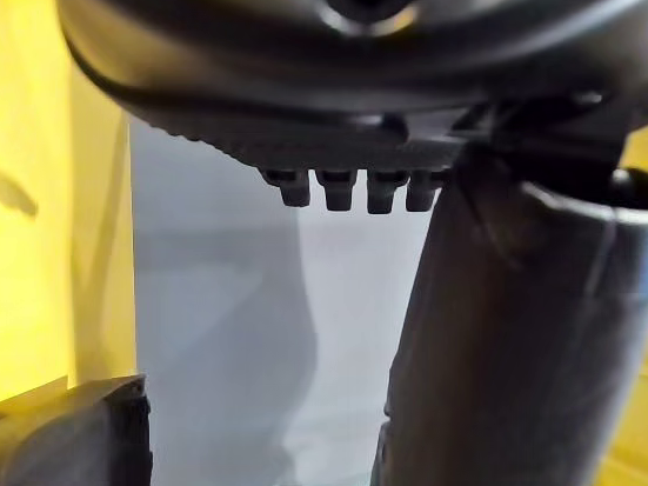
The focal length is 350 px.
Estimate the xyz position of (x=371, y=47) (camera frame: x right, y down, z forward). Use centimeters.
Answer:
(0.6, -2.2, 4.1)

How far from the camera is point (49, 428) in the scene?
0.172 metres

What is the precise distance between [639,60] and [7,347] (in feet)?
0.926

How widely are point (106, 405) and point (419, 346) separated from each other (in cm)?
24.8

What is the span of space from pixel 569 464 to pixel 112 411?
27.0 cm

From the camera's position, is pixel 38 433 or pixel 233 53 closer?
pixel 233 53

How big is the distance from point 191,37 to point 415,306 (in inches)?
2.01

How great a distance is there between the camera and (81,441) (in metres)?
0.205

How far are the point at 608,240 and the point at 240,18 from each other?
5.1cm

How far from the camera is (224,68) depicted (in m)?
0.045

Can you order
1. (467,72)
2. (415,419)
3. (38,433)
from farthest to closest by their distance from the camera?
(38,433)
(415,419)
(467,72)

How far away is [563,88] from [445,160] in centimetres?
2.2

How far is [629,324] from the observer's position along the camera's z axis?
43 millimetres

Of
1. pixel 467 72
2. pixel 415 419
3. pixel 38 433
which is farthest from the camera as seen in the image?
pixel 38 433

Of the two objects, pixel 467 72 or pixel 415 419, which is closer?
pixel 467 72

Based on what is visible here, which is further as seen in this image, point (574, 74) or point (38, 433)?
point (38, 433)

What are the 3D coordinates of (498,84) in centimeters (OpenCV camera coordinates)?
(2.1, -1.9, 4.2)

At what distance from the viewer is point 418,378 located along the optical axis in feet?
0.197

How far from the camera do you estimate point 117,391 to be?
0.799 feet

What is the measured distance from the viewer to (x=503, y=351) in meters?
0.049

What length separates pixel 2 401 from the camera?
19.5cm

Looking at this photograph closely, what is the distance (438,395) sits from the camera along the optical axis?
5.8 cm

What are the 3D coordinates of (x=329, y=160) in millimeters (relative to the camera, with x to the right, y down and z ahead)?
(1, -16, 70)
